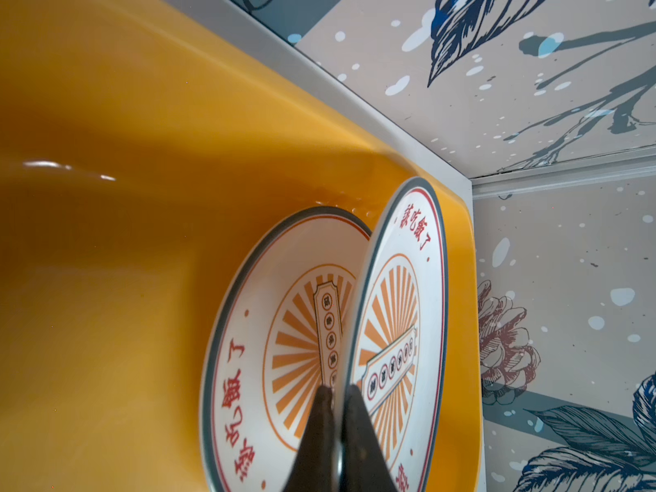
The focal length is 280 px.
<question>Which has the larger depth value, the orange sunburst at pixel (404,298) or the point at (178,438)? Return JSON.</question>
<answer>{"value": "orange sunburst at pixel (404,298)"}</answer>
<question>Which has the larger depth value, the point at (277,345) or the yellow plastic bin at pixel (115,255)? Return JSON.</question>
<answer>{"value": "point at (277,345)"}</answer>
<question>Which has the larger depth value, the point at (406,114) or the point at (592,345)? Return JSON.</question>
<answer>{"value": "point at (592,345)"}</answer>
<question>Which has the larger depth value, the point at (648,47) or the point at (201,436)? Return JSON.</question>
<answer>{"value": "point at (648,47)"}</answer>
